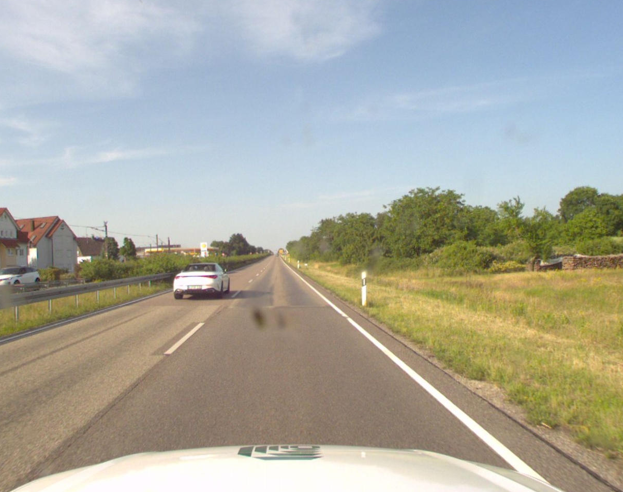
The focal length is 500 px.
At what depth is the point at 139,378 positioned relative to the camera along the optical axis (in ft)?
20.6

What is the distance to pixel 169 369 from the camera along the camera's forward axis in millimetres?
6878

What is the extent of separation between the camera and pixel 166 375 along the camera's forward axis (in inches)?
255

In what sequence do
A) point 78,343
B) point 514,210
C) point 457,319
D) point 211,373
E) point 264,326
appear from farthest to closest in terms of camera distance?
point 514,210, point 457,319, point 264,326, point 78,343, point 211,373

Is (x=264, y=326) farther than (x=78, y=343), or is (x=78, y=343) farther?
(x=264, y=326)

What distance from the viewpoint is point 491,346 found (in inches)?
352

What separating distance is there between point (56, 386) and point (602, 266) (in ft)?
162

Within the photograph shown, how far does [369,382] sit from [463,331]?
16.8 ft

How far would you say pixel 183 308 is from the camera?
51.0 ft

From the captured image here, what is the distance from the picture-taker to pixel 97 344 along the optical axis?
892 cm

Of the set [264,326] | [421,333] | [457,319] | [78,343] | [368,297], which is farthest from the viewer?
[368,297]

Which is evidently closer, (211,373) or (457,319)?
(211,373)

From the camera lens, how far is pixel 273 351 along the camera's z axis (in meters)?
8.18

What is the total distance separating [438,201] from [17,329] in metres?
62.3

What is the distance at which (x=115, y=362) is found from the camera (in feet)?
24.1

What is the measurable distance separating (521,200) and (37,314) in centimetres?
4269

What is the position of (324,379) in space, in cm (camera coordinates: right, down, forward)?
(13, 165, 627)

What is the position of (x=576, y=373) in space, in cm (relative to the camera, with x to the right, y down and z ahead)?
(329, 160, 660)

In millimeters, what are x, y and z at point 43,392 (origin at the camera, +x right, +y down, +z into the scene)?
(-3146, 1697, 5586)

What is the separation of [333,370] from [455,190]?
64728mm

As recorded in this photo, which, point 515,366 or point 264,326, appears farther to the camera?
point 264,326

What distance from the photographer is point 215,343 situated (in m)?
9.03

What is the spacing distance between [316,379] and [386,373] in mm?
987
